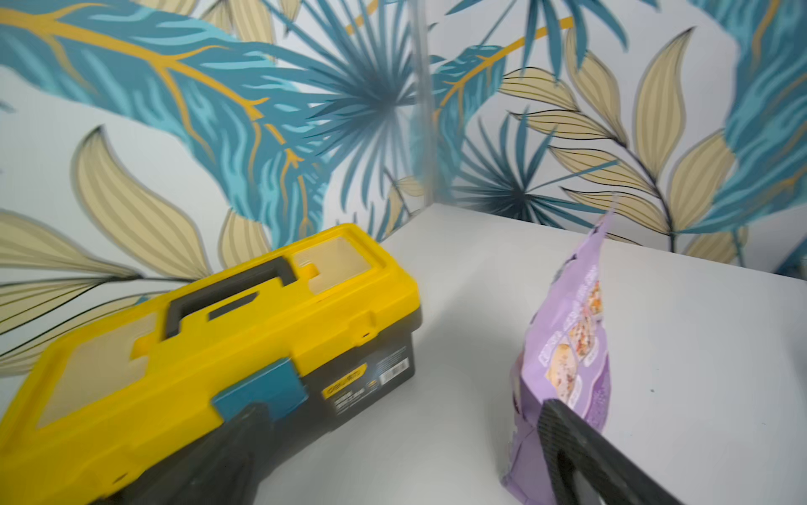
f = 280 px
[request] How big is the sideways gap from the hand to the purple pouch, and which way in centimeters? No need to be exact. Positive means right.
[reply] 12
[request] Distance from the jaw tips to the purple pouch along the approach axis in centimeters? No need to be exact.
[reply] 9
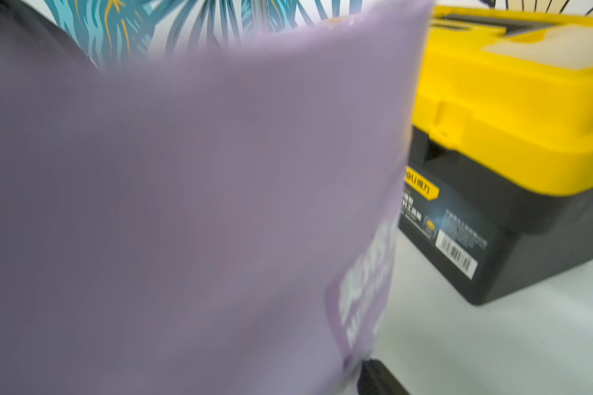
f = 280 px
[request] How big is the sideways gap from the hand to the yellow-and-black toolbox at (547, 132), and which way in centimeters? No need to be exact. Positive means right.
[reply] 15
[request] Distance from the jaw tips to the yellow-and-black toolbox along the approach axis in centimeters? No need to be exact.
[reply] 10
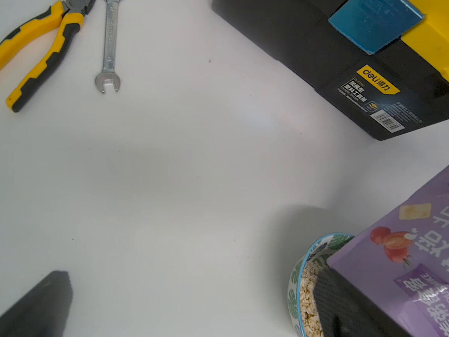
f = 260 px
[request] How big is the sideways gap from the hand to the small wrench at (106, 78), and which way in centimeters? No need to be exact. Positive means right.
[reply] -9
[request] Distance from the jaw tips to the small wrench along the approach axis in centimeters? No need to be exact.
[reply] 22
